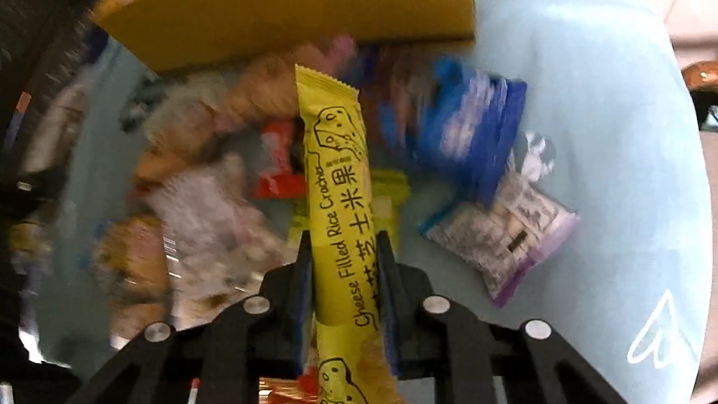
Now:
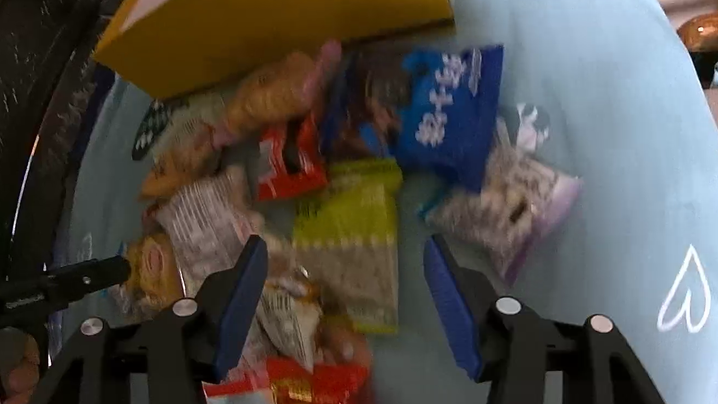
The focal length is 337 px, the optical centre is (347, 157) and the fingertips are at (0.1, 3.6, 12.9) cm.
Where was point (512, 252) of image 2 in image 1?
[506, 278]
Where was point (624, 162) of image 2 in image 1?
[619, 204]
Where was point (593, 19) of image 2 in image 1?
[609, 56]
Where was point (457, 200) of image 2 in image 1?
[461, 221]
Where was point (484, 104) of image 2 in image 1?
[504, 130]
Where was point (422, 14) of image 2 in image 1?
[443, 25]
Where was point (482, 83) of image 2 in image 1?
[505, 110]
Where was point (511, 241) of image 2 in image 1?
[507, 267]
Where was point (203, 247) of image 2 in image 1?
[199, 239]
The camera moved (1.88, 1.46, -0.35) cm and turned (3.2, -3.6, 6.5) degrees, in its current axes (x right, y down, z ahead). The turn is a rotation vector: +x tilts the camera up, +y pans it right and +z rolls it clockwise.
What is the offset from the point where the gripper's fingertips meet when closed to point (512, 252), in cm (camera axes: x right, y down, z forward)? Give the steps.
Match in image 1: (506, 278)
Lens distortion: too large to triangulate
Estimated depth ≈ 15.6 cm
Right of the camera ≈ 8.6 cm
Down from the camera ≈ 4.9 cm
Offset = (right, down, depth) - fingertips = (8.6, 4.9, 15.6) - (0.1, 3.6, 12.9) = (8.5, 1.3, 2.7) cm
If I closed now, would that point be between the fingertips? no
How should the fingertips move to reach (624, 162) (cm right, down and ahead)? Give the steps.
Match in image 1: (619, 204)
Lens distortion: too large to triangulate
Estimated depth ≈ 14.8 cm
Right of the camera ≈ 16.2 cm
Down from the camera ≈ 0.3 cm
Offset = (right, down, depth) - fingertips = (16.2, 0.3, 14.8) - (0.1, 3.6, 12.9) = (16.1, -3.3, 1.9) cm
If I closed now, would that point be between the fingertips? no
